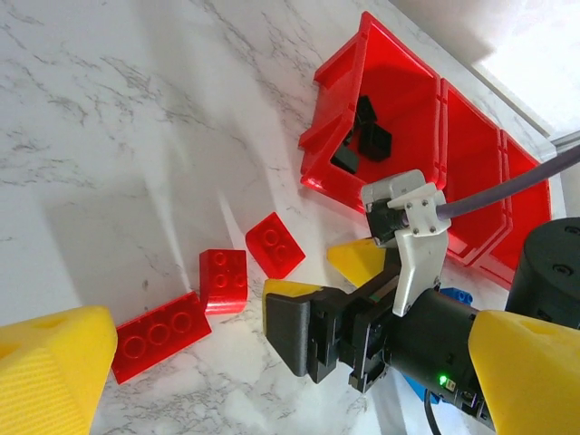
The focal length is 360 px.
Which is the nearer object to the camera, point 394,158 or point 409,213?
point 409,213

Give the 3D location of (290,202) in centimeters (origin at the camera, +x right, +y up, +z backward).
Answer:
(0.1, 1.3, -33.8)

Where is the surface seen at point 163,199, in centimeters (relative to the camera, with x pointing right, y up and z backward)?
(-9.6, 1.2, -27.2)

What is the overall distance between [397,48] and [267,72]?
13.7cm

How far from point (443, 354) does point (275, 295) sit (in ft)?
0.339

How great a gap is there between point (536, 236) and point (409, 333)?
0.091 meters

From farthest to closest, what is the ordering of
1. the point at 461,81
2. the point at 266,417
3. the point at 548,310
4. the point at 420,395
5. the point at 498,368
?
the point at 461,81, the point at 420,395, the point at 266,417, the point at 548,310, the point at 498,368

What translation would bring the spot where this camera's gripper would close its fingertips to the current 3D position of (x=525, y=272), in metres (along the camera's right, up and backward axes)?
(0.092, 0.007, -0.044)

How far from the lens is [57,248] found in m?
0.226

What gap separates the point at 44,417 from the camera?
0.071 m

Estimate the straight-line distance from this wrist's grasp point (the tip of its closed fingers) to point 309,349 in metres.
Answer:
0.137

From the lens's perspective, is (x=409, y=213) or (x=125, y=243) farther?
(x=125, y=243)

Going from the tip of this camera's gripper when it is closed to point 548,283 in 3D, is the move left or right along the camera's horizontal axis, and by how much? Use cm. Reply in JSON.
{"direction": "right", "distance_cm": 9.2}

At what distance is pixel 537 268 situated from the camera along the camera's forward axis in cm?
13.2

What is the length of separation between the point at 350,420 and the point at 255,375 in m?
0.106

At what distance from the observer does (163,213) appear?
0.270 m

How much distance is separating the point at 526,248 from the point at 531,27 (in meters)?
0.604

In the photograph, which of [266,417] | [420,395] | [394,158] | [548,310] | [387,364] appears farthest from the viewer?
[394,158]

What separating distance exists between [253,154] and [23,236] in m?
0.186

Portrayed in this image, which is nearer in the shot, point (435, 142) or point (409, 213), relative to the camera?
point (409, 213)

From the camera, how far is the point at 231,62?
1.121 ft

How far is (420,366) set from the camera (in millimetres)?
202

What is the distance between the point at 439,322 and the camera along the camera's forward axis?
0.202 meters

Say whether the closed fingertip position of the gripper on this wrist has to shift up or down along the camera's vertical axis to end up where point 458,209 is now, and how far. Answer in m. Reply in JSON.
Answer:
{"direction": "up", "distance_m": 0.033}

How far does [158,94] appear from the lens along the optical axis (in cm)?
29.1

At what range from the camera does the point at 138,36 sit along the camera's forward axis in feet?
0.967

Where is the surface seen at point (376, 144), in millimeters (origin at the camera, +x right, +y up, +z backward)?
(96, 79, -390)
